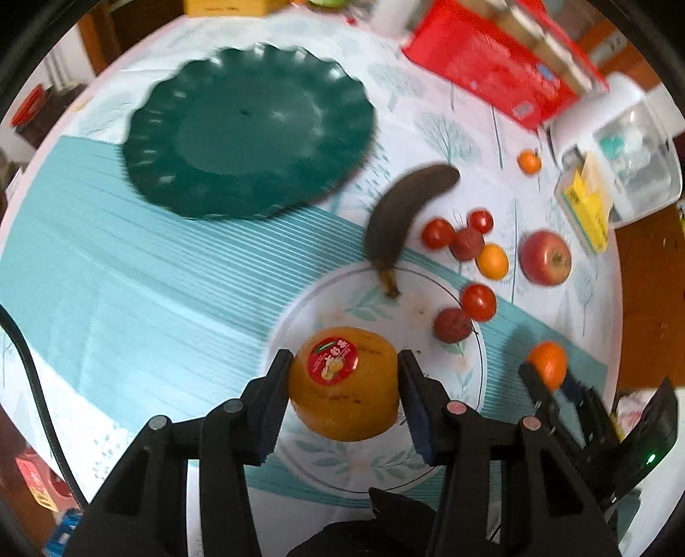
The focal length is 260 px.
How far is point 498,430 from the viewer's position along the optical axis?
6.3 cm

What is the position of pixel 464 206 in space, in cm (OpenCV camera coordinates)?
(13.0, -8.8, 24.6)

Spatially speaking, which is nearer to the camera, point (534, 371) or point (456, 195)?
point (534, 371)

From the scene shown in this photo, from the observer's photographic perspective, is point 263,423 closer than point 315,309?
Yes

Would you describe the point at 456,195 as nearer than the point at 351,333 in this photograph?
No

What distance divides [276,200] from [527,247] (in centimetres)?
25.7

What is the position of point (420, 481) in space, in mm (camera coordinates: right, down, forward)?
(73, 175, 187)

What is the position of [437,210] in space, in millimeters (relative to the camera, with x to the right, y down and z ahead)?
(94, -77, 235)

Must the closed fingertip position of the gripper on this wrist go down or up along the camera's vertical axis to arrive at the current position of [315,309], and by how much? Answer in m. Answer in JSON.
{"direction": "up", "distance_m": 0.021}

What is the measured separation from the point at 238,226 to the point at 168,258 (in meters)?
0.062

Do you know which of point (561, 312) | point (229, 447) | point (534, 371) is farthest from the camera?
point (561, 312)

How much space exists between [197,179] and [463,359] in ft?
0.904

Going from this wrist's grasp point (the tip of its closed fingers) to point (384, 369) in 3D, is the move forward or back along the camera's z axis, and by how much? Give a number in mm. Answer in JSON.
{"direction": "back", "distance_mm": 35}

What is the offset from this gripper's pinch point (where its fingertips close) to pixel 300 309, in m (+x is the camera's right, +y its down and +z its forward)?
(-0.029, -0.021, 0.059)

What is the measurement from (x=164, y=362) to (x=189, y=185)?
13.7cm

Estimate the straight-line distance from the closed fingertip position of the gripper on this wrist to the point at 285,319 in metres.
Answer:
0.069

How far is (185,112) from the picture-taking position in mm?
184

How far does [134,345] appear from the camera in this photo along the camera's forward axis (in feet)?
0.502

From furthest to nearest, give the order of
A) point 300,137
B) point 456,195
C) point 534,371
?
point 456,195 → point 300,137 → point 534,371

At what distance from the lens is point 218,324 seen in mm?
174

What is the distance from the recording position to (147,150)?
162mm

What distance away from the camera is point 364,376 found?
90 millimetres

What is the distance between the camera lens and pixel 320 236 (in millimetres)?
202

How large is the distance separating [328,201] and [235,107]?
0.463ft

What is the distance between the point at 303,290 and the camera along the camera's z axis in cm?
19.2

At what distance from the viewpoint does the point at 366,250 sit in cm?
19.4

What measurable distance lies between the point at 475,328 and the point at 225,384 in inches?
8.64
